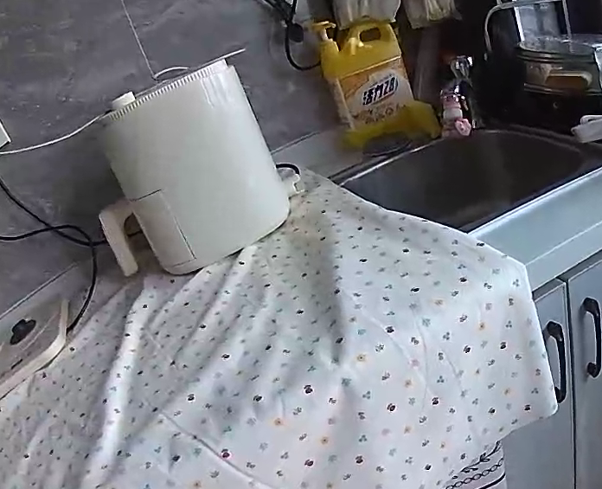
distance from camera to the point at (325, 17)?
About 90.9 centimeters from the camera.

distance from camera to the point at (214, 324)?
About 59.0 centimeters from the camera.

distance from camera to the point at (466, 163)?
About 88.0 centimeters from the camera.

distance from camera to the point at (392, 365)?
About 44.2 centimeters from the camera.

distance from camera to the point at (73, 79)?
About 80.9 centimeters from the camera.

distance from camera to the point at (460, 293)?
About 46.6 centimeters from the camera.

